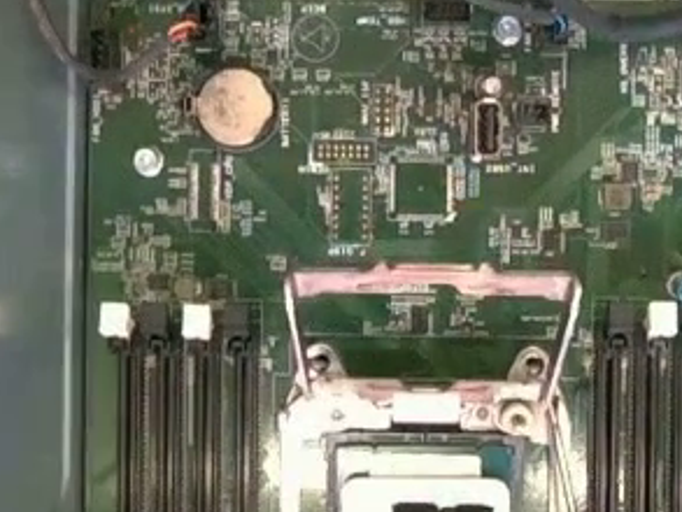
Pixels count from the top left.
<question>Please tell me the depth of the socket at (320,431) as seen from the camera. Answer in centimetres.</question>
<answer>About 24.4 cm.</answer>
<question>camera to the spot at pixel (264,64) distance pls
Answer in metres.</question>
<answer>Somewhere near 0.242 m.</answer>
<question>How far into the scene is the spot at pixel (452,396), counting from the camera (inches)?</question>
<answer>Around 9.4 in.</answer>
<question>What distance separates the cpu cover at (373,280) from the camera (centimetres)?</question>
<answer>The depth is 24.0 cm.</answer>
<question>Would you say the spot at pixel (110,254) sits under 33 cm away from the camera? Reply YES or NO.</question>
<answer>YES</answer>
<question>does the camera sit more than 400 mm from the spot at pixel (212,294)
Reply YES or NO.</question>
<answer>NO</answer>
